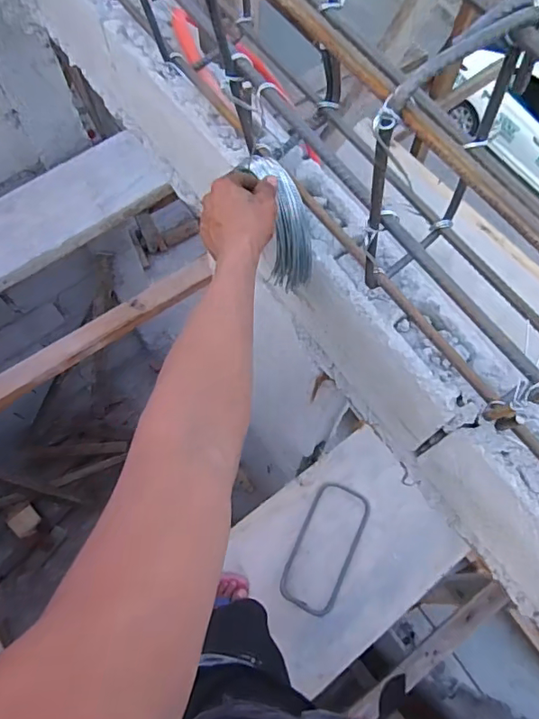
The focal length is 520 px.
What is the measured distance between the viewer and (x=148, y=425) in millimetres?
328

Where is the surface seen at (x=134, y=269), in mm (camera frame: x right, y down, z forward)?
(-686, -457, 2653)

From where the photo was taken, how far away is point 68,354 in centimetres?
153.9

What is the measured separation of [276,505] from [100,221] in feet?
3.516

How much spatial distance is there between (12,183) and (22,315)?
34.26 inches

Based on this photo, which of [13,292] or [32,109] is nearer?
[32,109]

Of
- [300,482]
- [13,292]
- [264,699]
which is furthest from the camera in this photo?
[13,292]

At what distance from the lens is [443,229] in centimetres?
59.0

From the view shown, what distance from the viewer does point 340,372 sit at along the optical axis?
0.813 m

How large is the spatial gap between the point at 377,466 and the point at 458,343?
819mm

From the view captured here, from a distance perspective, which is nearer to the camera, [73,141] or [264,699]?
[264,699]

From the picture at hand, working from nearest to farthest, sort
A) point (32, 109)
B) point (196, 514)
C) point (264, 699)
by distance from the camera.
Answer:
point (196, 514), point (264, 699), point (32, 109)

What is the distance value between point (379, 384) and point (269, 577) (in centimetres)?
76.9

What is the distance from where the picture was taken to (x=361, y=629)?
122.4 centimetres

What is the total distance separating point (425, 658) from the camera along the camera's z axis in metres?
1.247

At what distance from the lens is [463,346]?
2.006ft

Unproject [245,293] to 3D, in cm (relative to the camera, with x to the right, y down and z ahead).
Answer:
(-2.0, -5.6, 44.1)

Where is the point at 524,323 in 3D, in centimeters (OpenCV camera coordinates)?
(26.7, -3.7, 54.6)

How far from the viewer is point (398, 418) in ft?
2.353

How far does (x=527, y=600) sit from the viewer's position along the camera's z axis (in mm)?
700

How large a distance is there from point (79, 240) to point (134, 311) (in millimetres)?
363

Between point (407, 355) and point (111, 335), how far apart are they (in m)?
1.105

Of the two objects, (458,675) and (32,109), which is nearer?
(32,109)
